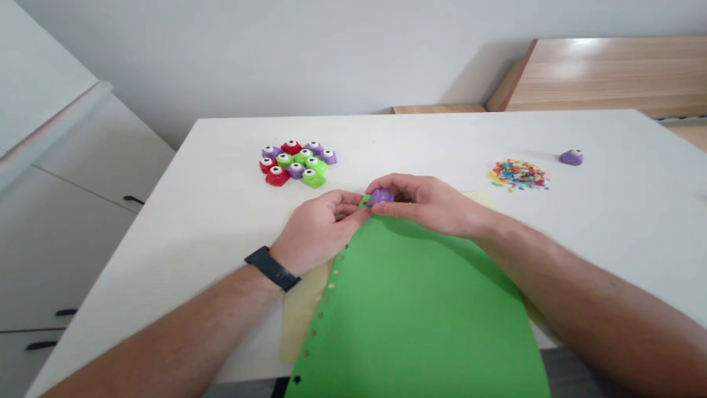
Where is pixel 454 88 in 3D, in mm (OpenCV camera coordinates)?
(405, -588, 904)

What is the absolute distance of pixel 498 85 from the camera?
2.849ft

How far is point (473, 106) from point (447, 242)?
1024 millimetres

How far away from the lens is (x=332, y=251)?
259 millimetres

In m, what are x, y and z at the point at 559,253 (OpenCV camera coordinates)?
(0.192, 0.066, 0.228)

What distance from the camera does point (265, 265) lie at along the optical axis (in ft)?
0.78

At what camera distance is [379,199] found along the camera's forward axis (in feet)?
0.99

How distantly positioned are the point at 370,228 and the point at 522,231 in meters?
0.17

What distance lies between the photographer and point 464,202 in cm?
25.3

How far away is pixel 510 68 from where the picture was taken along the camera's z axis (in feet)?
2.64

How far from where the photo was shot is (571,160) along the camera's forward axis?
1.330 feet

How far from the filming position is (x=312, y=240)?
251 millimetres

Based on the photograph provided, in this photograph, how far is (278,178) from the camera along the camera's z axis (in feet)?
1.24

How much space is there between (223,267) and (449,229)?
0.836ft

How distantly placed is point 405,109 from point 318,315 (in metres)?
1.01

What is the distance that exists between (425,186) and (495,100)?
0.96m

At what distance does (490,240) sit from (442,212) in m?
0.06

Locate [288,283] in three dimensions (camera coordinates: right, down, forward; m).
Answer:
(-0.062, 0.106, 0.251)
